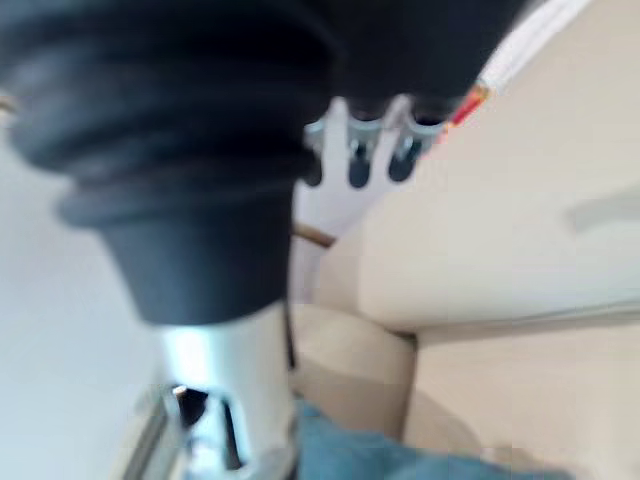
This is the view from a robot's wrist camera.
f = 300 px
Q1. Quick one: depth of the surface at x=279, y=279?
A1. approx. 0.073 m

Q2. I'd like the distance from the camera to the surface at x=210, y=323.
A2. approx. 0.065 m

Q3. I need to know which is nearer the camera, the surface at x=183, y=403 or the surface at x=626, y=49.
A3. the surface at x=183, y=403

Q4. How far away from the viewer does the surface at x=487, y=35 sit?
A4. approx. 0.061 m

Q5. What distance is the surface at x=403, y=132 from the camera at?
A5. approx. 0.120 m

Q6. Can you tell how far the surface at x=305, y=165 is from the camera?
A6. approx. 0.061 m

